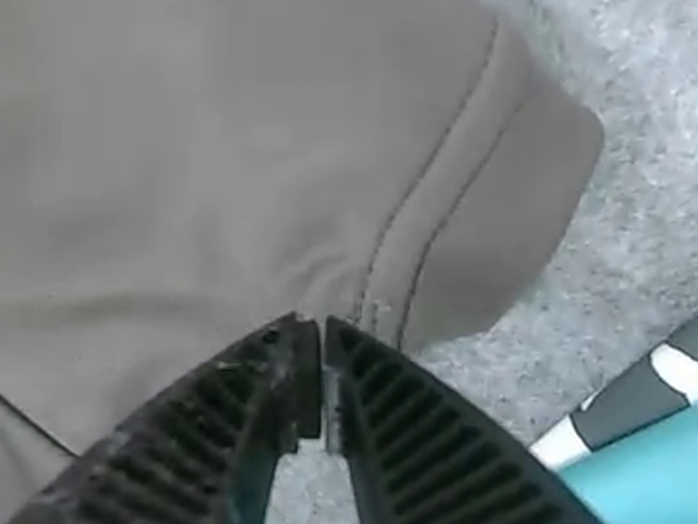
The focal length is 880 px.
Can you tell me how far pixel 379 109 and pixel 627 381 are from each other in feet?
0.24

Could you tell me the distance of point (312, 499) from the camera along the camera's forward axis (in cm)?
19.5

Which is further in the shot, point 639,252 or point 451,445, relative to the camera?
point 639,252

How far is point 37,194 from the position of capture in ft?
0.52

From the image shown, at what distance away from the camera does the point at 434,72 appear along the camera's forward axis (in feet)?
0.47

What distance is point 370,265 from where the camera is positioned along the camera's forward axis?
0.15 metres

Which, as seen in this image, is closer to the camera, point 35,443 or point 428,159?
point 428,159

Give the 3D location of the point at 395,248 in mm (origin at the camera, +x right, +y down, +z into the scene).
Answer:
(8, -2, 153)

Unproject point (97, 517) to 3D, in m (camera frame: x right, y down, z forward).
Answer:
(-0.026, 0.026, 0.092)

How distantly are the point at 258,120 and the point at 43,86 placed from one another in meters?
0.04

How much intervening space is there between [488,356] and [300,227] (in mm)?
49

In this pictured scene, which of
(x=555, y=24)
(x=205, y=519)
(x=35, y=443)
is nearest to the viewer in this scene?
(x=205, y=519)

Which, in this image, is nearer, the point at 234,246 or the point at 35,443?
the point at 234,246

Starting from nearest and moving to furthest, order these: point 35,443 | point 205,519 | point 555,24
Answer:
point 205,519, point 555,24, point 35,443

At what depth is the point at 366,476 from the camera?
104 mm

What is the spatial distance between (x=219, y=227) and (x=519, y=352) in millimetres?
64

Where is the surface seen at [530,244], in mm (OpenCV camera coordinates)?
(32, -3, 156)

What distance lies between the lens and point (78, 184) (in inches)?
6.17

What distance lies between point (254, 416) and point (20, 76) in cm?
7.8

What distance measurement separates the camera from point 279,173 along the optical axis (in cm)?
15.2

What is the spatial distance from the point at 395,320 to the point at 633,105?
0.06m

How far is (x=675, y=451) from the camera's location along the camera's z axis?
0.512ft

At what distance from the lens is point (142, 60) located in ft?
0.48
